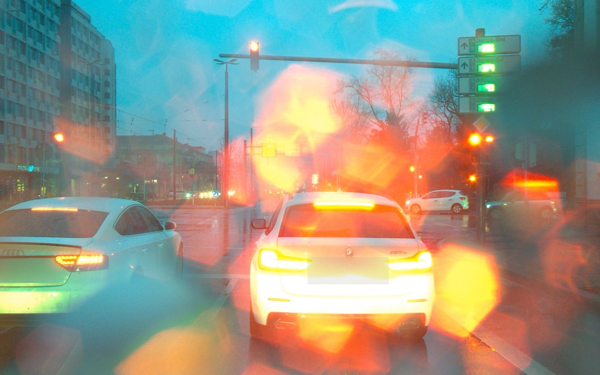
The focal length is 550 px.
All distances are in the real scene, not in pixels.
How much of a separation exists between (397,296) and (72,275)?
297cm

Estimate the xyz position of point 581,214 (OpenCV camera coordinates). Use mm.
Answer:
(8053, 743, 15480)

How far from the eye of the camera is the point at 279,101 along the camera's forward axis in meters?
68.8

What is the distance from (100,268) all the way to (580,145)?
17558mm

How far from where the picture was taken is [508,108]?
16096 mm

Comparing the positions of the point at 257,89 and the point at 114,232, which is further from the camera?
the point at 257,89

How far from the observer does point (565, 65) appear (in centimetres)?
1546

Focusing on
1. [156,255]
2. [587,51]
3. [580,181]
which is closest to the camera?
[156,255]

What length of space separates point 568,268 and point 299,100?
2371 inches

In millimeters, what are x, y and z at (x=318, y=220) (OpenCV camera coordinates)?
(170, 284, 4897)

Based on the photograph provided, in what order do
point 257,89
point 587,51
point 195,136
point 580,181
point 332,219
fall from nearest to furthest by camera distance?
point 332,219, point 587,51, point 580,181, point 195,136, point 257,89

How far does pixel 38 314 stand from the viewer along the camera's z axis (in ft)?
16.1

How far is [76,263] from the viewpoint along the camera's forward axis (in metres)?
5.10

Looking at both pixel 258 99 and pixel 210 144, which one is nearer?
pixel 210 144

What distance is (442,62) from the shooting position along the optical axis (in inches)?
645

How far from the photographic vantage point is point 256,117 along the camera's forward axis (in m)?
68.9

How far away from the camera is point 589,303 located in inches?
303

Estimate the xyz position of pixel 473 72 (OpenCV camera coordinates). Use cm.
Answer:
(520, -328, 1627)

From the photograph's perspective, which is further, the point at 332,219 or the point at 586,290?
the point at 586,290

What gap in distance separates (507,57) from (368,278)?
43.6 feet

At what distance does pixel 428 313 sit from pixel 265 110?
65.1 metres

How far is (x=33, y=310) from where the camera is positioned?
4949 mm

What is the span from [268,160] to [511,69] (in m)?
54.3
